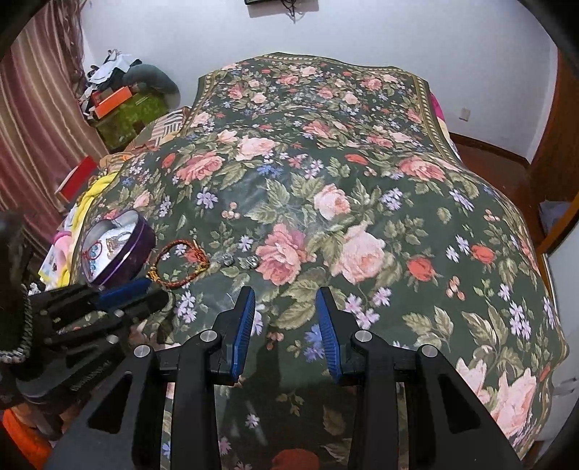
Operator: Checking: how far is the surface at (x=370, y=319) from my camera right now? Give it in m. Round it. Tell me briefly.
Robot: Measured from the camera, the surface at (x=370, y=319) is 0.12 meters away.
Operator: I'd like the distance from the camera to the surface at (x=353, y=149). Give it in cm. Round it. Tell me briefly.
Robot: The distance from the camera to the surface at (x=353, y=149) is 25 centimeters.
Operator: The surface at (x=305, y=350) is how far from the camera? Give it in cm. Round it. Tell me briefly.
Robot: Along the camera's viewing axis, the surface at (x=305, y=350) is 13 centimeters out.
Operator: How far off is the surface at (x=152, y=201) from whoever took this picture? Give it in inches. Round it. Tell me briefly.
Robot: The camera sees the surface at (x=152, y=201) at a depth of 11 inches.
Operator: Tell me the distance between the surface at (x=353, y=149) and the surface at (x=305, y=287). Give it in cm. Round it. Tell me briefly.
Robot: distance from the surface at (x=353, y=149) to the surface at (x=305, y=287) is roughly 18 centimeters
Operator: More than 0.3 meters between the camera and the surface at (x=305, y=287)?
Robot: No
